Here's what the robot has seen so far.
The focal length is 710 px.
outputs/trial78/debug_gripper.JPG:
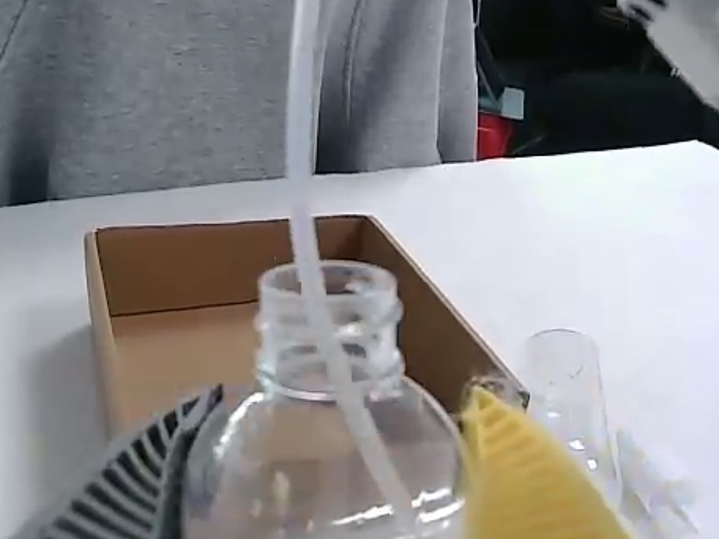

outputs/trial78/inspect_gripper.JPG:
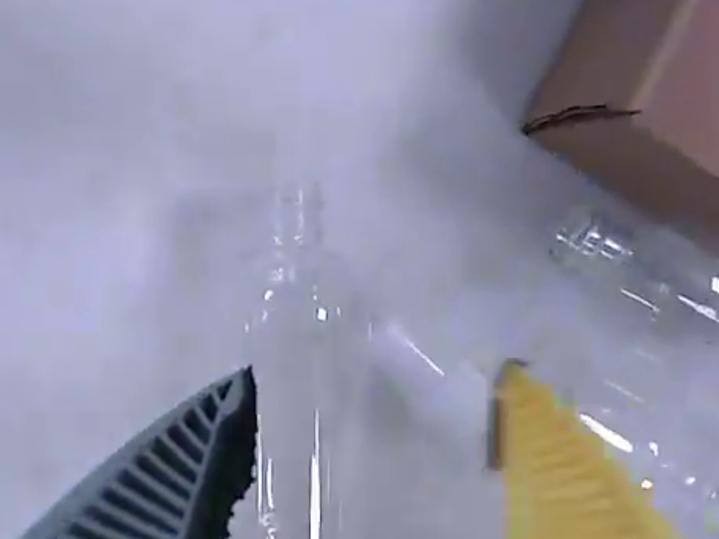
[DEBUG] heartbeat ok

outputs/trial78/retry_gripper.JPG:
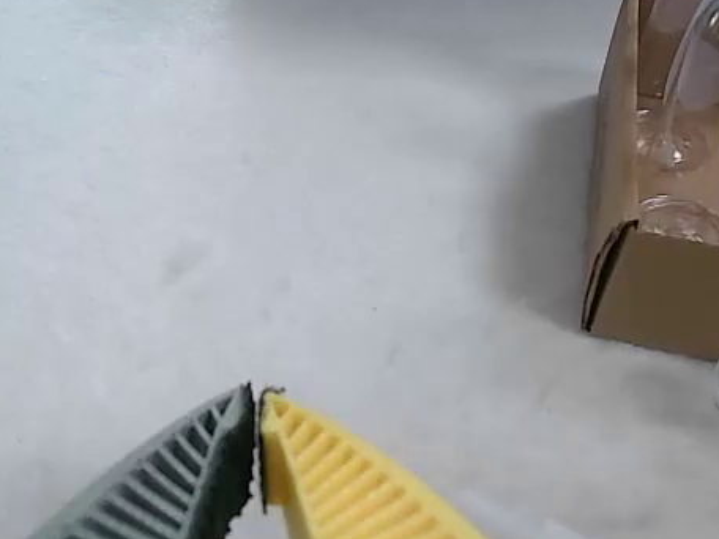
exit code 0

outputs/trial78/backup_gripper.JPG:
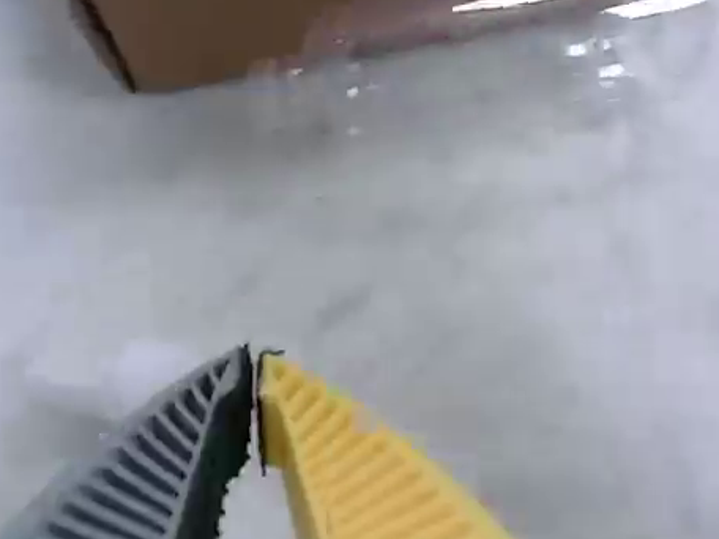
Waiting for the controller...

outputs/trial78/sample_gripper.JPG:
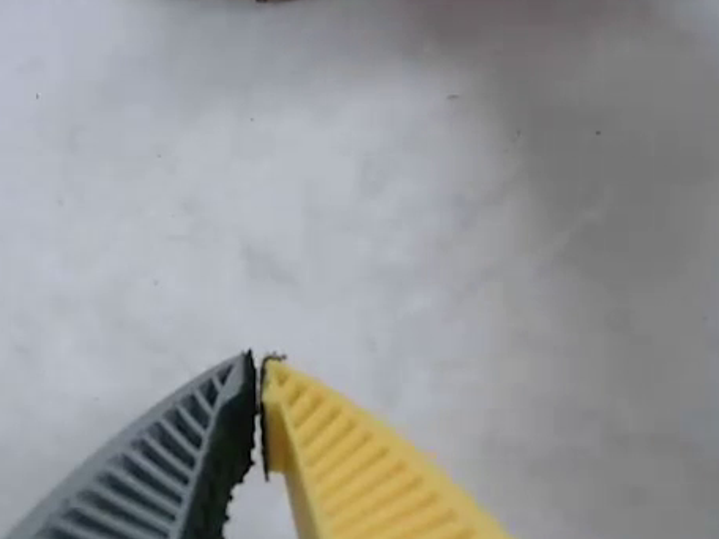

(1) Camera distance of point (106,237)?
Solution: Point (106,237) sits 7.3 inches from the camera.
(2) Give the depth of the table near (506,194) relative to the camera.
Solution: The picture puts the table near (506,194) at a depth of 7.0 inches.
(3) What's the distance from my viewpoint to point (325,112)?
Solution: The distance from the camera to point (325,112) is 7.6 inches.
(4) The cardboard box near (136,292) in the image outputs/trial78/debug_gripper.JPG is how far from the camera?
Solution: The z-distance from the camera to the cardboard box near (136,292) in the image outputs/trial78/debug_gripper.JPG is 15.5 inches.
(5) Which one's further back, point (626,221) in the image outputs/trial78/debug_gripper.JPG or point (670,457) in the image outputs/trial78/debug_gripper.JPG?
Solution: Ranking point (626,221) in the image outputs/trial78/debug_gripper.JPG and point (670,457) in the image outputs/trial78/debug_gripper.JPG by depth, the farther comes out as point (626,221) in the image outputs/trial78/debug_gripper.JPG.
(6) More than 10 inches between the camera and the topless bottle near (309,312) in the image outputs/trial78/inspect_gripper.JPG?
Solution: No
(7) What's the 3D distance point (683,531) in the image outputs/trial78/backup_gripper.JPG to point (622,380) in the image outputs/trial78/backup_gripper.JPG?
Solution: Straight-line distance, point (683,531) in the image outputs/trial78/backup_gripper.JPG to point (622,380) in the image outputs/trial78/backup_gripper.JPG: 1.4 inches.
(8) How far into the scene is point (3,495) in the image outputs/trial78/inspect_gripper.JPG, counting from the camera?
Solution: The estimated depth of point (3,495) in the image outputs/trial78/inspect_gripper.JPG from the camera is 7.6 inches.
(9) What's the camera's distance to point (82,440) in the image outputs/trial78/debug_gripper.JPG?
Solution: The picture puts point (82,440) in the image outputs/trial78/debug_gripper.JPG at a depth of 12.5 inches.
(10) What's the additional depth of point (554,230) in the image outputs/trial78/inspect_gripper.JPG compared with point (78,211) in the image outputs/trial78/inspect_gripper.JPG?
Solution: The front-to-back separation from point (78,211) in the image outputs/trial78/inspect_gripper.JPG back to point (554,230) in the image outputs/trial78/inspect_gripper.JPG is 1.6 inches.
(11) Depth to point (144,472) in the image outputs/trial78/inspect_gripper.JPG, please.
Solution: The estimated depth of point (144,472) in the image outputs/trial78/inspect_gripper.JPG from the camera is 3.7 inches.
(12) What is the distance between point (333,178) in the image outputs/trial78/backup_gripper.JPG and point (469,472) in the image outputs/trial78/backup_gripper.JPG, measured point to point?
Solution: Measured in 3D, the distance from point (333,178) in the image outputs/trial78/backup_gripper.JPG to point (469,472) in the image outputs/trial78/backup_gripper.JPG is 3.4 inches.
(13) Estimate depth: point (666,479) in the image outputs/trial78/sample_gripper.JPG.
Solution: Along the camera's viewing axis, point (666,479) in the image outputs/trial78/sample_gripper.JPG is 5.9 inches out.
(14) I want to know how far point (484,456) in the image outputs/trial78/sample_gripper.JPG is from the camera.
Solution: The camera is separated from point (484,456) in the image outputs/trial78/sample_gripper.JPG by 6.1 inches.
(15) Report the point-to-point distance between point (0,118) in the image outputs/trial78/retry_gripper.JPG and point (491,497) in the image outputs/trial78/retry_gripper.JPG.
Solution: Between point (0,118) in the image outputs/trial78/retry_gripper.JPG and point (491,497) in the image outputs/trial78/retry_gripper.JPG, the distance is 10.6 inches.
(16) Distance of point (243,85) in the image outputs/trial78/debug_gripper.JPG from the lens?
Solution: From where the picture was taken, point (243,85) in the image outputs/trial78/debug_gripper.JPG is about 20.1 inches away.
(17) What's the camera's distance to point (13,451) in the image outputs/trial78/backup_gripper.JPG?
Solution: The distance between the lens and point (13,451) in the image outputs/trial78/backup_gripper.JPG is 6.6 inches.
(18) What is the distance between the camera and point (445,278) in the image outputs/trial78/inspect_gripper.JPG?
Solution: Point (445,278) in the image outputs/trial78/inspect_gripper.JPG has a depth from the camera of 8.8 inches.
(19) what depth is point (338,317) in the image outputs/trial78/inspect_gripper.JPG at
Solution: The z-distance from the camera to point (338,317) in the image outputs/trial78/inspect_gripper.JPG is 8.4 inches.
